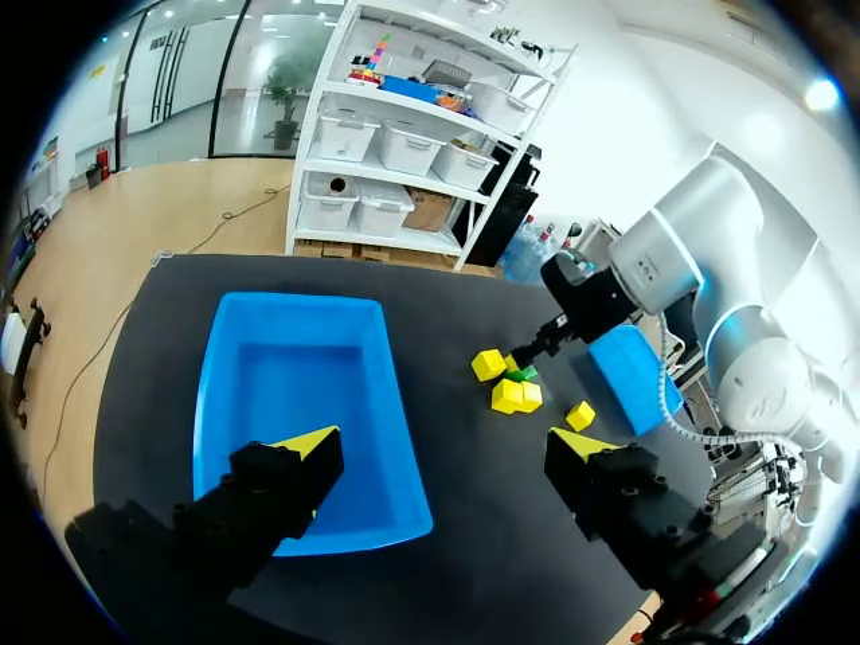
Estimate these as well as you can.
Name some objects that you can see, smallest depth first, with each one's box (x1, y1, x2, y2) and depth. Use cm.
- blue plastic tray: [194, 293, 433, 556]; 26.5 cm
- yellow cube: [492, 379, 524, 414]; 33.8 cm
- yellow cube: [520, 382, 543, 414]; 35.2 cm
- yellow cube: [472, 349, 505, 382]; 36.4 cm
- yellow cube: [566, 400, 595, 431]; 36.8 cm
- blue plastic bin: [589, 325, 683, 435]; 44.9 cm
- white plastic storage box: [318, 108, 382, 161]; 103.8 cm
- white plastic storage box: [469, 82, 536, 136]; 111.3 cm
- white plastic storage box: [380, 120, 446, 176]; 117.9 cm
- white plastic storage box: [298, 173, 359, 231]; 127.0 cm
- white plastic storage box: [433, 142, 499, 191]; 132.1 cm
- white plastic storage box: [356, 180, 415, 236]; 139.4 cm
- cardboard box: [293, 239, 324, 258]; 142.8 cm
- cardboard box: [322, 242, 353, 258]; 150.2 cm
- cardboard box: [360, 245, 391, 262]; 161.7 cm
- cardboard box: [402, 187, 453, 232]; 164.4 cm
- plastic bottle: [499, 214, 535, 267]; 191.1 cm

